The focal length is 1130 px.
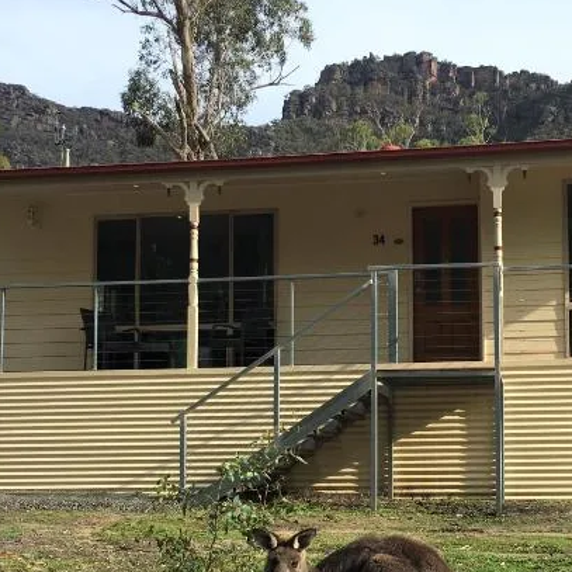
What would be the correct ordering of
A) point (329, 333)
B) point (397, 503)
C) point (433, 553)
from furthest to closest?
point (329, 333) → point (397, 503) → point (433, 553)

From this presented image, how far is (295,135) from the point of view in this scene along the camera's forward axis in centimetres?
6131

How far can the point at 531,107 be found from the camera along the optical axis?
61844 mm

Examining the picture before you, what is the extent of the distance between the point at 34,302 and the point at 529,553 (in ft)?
29.9

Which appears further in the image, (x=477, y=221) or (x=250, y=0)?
(x=250, y=0)

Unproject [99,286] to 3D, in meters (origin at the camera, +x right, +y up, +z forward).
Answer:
(-2.38, 0.00, 14.44)

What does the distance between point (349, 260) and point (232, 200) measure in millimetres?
1851

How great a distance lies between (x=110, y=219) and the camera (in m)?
16.1

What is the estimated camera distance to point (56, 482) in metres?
13.6

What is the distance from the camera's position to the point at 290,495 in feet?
43.2

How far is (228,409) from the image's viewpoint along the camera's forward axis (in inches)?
520

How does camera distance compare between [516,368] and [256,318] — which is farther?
[256,318]

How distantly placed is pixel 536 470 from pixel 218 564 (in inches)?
276

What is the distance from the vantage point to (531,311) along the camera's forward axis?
14227mm

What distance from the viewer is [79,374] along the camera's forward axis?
13.7 metres

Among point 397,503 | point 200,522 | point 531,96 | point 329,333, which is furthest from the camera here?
point 531,96

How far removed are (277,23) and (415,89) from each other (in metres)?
43.9

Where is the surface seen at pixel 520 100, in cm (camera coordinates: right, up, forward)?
(1377, 1087, 6623)

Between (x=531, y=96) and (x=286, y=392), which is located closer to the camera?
(x=286, y=392)

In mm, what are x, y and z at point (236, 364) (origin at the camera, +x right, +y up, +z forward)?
(-654, -1047, 14970)

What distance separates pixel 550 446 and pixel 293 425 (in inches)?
115

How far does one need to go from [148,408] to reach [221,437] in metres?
1.00

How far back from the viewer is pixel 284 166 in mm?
13905
